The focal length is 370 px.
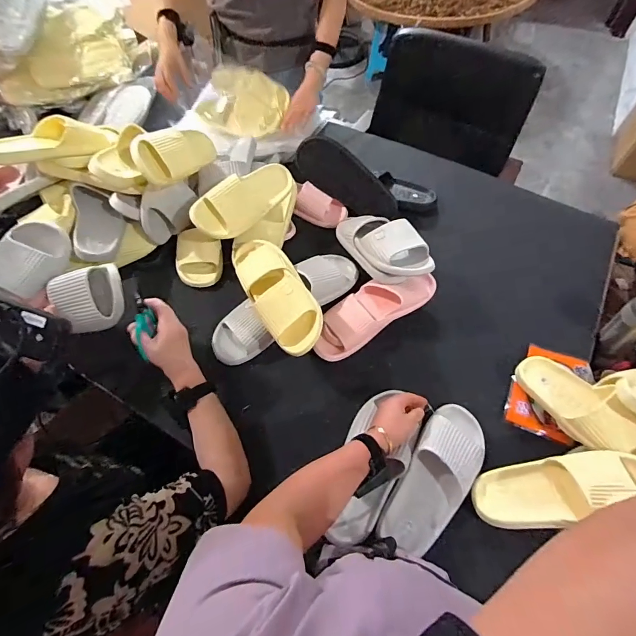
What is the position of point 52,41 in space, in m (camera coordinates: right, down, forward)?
(-0.744, -0.774, 1.029)

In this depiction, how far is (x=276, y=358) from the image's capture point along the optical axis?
0.776 metres

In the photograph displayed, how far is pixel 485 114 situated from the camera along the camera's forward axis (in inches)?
47.37

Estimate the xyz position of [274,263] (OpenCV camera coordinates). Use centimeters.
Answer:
(-8.7, -11.0, 74.2)

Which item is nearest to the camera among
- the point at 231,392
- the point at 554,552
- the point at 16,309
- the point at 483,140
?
the point at 554,552

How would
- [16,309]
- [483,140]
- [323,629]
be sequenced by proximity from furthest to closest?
1. [483,140]
2. [16,309]
3. [323,629]

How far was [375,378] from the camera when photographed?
2.467 feet

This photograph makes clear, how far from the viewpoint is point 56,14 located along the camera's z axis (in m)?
1.089

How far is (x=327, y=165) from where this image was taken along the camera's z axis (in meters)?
0.914

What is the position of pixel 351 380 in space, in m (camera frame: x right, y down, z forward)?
(0.069, 0.128, 0.767)

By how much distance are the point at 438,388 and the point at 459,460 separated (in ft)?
0.488

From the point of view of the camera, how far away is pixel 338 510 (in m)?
0.505

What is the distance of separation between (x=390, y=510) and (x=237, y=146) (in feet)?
2.824

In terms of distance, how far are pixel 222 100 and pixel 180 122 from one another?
0.149m

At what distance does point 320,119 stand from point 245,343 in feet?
2.656

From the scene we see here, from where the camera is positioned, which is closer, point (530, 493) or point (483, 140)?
point (530, 493)

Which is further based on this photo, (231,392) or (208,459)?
(231,392)

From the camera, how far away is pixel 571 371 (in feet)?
2.341

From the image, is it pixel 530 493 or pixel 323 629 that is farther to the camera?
pixel 530 493

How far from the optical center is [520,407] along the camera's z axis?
704mm

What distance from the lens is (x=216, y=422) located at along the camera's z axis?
2.072 feet

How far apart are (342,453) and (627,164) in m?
2.450

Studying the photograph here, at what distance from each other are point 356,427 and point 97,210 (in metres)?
0.735
